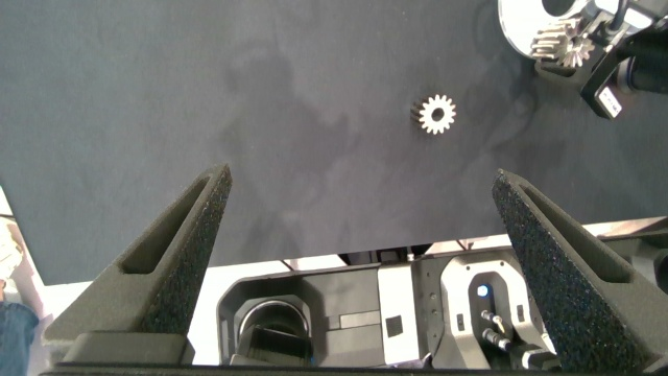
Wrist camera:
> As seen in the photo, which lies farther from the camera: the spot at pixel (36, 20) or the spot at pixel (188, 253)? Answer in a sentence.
Comparing how far the spot at pixel (36, 20) and the spot at pixel (188, 253) are from the camera, the farther is the spot at pixel (36, 20).
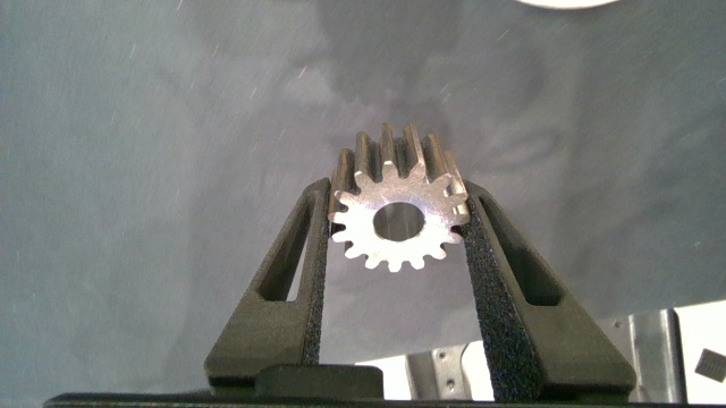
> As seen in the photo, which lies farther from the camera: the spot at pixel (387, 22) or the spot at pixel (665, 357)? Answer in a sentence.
Comparing how far the spot at pixel (387, 22) and the spot at pixel (665, 357) are from the camera, the farther is the spot at pixel (665, 357).
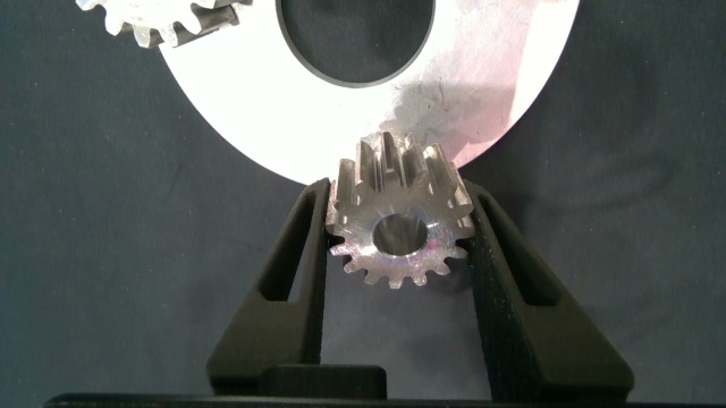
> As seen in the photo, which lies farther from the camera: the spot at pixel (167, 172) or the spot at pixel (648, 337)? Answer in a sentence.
Comparing how far the spot at pixel (167, 172) and the spot at pixel (648, 337) are from the camera, the farther is the spot at pixel (648, 337).
